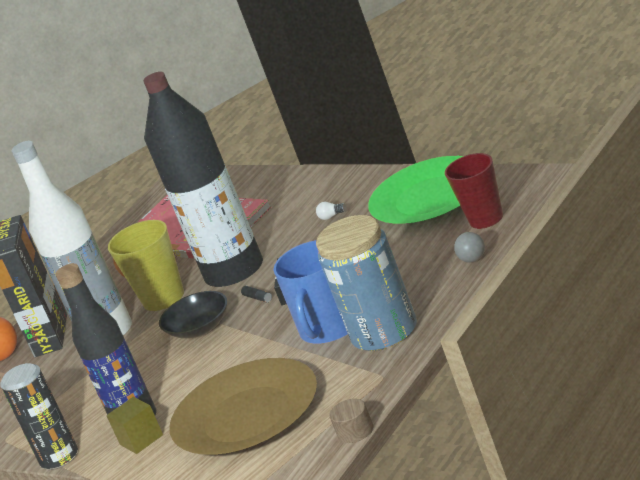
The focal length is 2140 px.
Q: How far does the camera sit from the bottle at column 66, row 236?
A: 2.85 m.
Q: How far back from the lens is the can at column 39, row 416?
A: It's about 2.66 m away.
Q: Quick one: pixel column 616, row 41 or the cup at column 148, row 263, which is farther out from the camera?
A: Pixel column 616, row 41, it's more distant.
